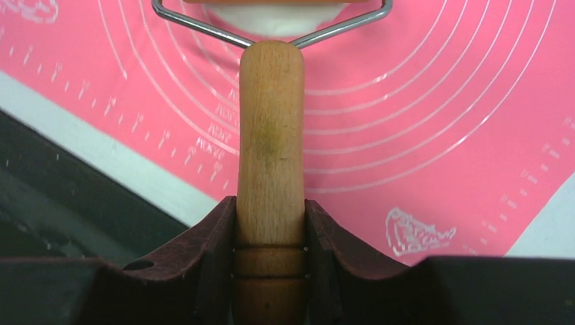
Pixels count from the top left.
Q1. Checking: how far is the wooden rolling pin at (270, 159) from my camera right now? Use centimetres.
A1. 13.1 centimetres.

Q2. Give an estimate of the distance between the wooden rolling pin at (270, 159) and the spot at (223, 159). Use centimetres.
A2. Roughly 7.9 centimetres in a straight line.

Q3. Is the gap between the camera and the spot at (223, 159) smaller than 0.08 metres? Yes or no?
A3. No

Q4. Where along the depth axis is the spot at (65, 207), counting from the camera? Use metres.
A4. 0.208 metres from the camera.

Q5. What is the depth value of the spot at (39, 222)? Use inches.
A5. 8.3 inches from the camera.

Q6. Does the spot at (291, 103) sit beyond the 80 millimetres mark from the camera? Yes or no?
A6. Yes

